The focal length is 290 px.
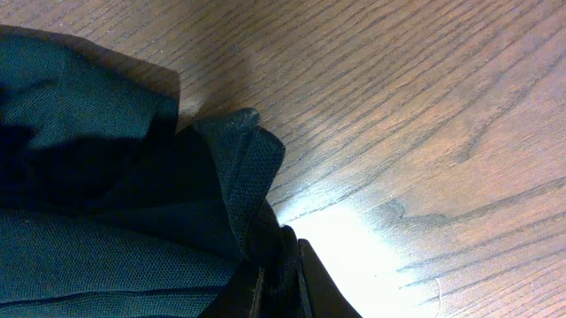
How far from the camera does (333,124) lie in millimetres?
155

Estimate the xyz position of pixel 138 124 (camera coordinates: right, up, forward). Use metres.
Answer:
(-0.071, 0.017, 0.143)

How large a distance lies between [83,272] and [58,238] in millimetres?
19

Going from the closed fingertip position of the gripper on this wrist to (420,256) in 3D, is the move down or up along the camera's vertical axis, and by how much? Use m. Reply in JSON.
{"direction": "down", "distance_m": 0.028}

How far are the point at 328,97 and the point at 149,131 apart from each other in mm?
94

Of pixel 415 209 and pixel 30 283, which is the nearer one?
pixel 30 283

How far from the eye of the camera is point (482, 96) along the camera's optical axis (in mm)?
155

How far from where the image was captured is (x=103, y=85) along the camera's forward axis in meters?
0.137

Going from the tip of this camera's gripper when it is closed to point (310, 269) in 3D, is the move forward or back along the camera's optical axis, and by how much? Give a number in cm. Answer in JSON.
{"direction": "back", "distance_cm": 2.3}

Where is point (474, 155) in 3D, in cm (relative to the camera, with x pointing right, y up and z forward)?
(11.2, 0.1, 16.4)

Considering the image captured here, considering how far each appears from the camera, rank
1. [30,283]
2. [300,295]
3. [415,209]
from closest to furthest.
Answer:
1. [300,295]
2. [30,283]
3. [415,209]

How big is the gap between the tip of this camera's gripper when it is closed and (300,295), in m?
0.026

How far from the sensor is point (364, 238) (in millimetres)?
174

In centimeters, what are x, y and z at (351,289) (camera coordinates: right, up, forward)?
(4.6, -8.4, 18.3)

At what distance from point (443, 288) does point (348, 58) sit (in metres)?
0.160

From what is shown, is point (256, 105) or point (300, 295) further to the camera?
point (256, 105)

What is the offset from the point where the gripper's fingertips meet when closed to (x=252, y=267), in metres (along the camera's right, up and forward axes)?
(-0.007, 0.007, -0.021)

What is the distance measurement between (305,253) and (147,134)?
0.350ft

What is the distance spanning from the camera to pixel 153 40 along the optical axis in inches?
5.48

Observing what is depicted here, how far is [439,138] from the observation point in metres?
0.160

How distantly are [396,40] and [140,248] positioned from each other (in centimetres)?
15.8

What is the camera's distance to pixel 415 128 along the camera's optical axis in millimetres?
158

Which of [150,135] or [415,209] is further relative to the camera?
[415,209]

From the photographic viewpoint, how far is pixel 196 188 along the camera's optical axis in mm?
148

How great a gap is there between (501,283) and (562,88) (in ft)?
0.414

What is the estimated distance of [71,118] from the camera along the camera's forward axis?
0.465 feet

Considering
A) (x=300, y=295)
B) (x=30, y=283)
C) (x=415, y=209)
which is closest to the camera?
(x=300, y=295)
